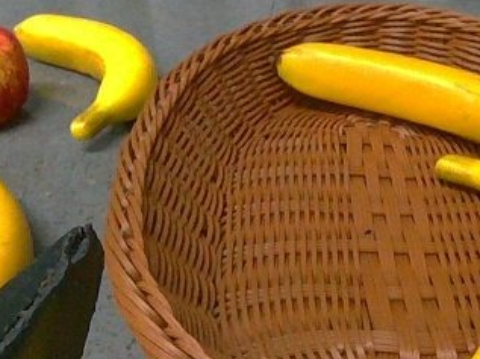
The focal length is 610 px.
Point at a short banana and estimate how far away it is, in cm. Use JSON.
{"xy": [453, 100], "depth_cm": 36.6}
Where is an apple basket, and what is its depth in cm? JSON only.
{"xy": [312, 287], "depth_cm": 28.5}
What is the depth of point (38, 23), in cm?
49.7
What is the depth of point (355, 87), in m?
0.39
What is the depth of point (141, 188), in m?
0.27
